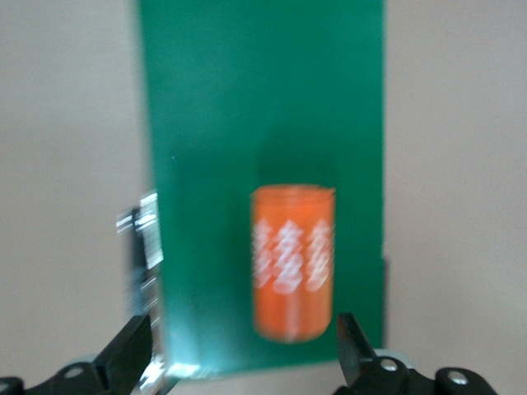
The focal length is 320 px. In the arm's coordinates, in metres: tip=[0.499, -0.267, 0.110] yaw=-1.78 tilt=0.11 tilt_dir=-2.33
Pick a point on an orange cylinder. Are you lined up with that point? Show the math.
Orange cylinder: pixel (293, 216)
Going straight down, the gripper lands at: (243, 284)
Offset right in the picture ≈ 0.025 m
Offset up in the picture ≈ 0.054 m
Picture right, in the arm's axes = (cos(yaw), sin(yaw)) = (cos(-1.78), sin(-1.78)) = (-0.208, -0.978)
Picture up, in the arm's axes = (-sin(yaw), cos(yaw)) = (0.978, -0.208)
Move = offset right * picture right + offset up * picture up = 0.025 * (-0.208, -0.978) + 0.054 * (0.978, -0.208) = (0.048, -0.036) m
Goal = tip + move = (0.499, -0.267) + (0.048, -0.036) = (0.547, -0.303) m
Length of the move = sqrt(0.048^2 + (-0.036)^2) = 0.060 m
Lined up (within 0.02 m)? 0.060 >= 0.02, so no
